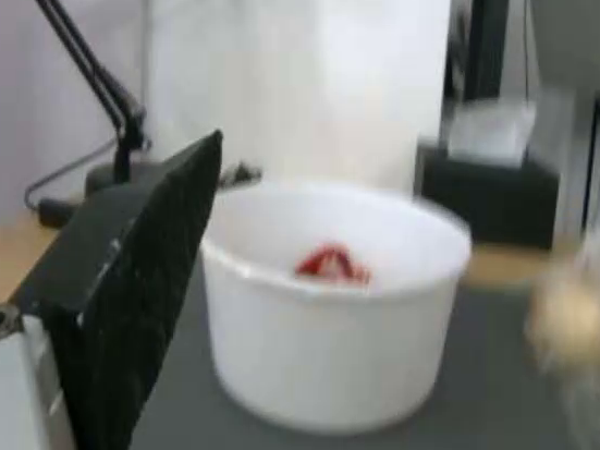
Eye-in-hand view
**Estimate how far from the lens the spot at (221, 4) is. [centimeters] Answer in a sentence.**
The distance from the camera to the spot at (221, 4) is 96.6 cm.

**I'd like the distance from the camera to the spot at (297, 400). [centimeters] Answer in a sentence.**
Along the camera's viewing axis, the spot at (297, 400) is 37.6 cm out.

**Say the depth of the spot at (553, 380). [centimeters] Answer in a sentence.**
The spot at (553, 380) lies at roughly 44.6 cm from the camera.

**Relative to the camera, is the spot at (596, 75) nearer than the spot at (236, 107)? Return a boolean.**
False

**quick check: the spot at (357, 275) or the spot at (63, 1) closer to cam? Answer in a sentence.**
Looking at the spot at (357, 275) and the spot at (63, 1), what sits nearer the lens is the spot at (357, 275).

